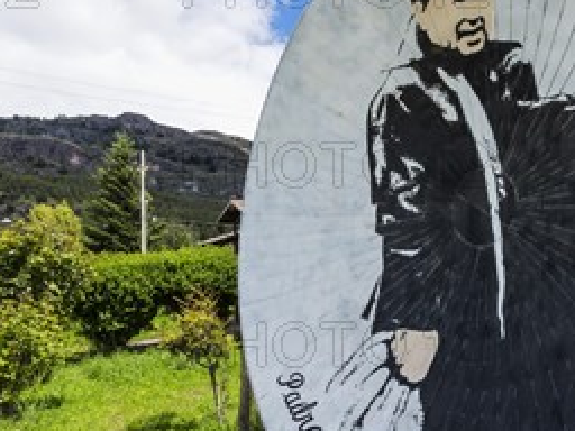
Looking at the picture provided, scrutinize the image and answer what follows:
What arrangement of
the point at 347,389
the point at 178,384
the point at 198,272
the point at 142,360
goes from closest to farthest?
the point at 347,389, the point at 178,384, the point at 142,360, the point at 198,272

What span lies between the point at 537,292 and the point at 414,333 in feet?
2.10

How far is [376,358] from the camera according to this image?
11.3 feet

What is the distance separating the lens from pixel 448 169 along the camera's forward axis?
131 inches

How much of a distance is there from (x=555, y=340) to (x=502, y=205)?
654 mm

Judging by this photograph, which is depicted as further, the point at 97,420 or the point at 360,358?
the point at 97,420

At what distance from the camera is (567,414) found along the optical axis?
9.39 ft

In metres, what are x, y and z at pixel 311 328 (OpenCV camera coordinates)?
(0.13, 0.57, 3.62)

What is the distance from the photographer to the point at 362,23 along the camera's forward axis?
11.9ft

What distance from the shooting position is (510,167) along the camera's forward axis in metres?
3.15

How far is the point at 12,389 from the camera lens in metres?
8.62

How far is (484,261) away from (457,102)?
77 centimetres

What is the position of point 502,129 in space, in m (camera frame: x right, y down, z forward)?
(0.99, -0.40, 3.17)

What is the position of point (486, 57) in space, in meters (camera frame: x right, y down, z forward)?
(0.93, -0.74, 3.24)

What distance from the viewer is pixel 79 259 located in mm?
12065

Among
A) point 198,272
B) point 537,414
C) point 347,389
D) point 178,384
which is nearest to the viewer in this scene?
point 537,414

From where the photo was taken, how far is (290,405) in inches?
141

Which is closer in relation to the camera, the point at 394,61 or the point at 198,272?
the point at 394,61

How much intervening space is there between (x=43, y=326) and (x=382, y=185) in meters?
6.71

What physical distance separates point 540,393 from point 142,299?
1196 cm

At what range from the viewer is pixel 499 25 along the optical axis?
3.20 metres

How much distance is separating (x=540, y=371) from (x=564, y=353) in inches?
5.6

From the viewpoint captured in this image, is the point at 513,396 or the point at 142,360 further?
the point at 142,360
